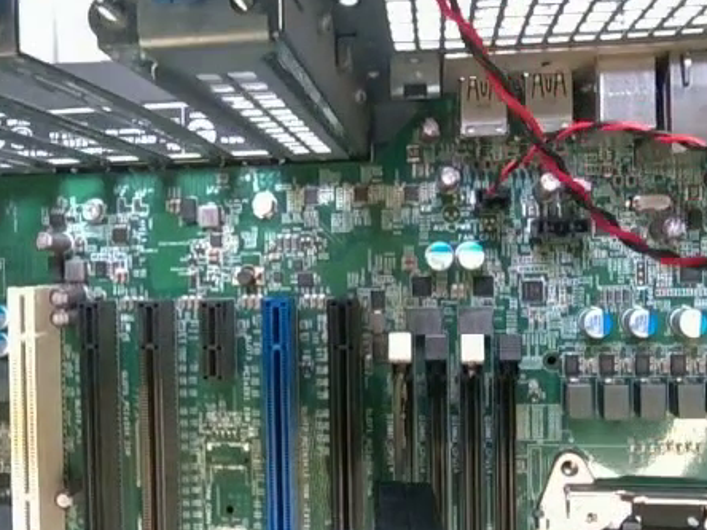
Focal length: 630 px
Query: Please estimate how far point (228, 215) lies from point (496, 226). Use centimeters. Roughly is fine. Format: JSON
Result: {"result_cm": 9}
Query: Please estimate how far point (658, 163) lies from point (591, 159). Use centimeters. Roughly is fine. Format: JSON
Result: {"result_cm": 2}
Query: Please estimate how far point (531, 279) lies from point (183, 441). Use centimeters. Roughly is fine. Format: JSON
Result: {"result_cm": 12}
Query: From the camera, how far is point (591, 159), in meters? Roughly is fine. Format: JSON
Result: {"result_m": 0.19}
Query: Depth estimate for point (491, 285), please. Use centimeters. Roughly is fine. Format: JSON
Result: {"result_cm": 19}
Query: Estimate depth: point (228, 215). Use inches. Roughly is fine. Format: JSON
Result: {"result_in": 8}
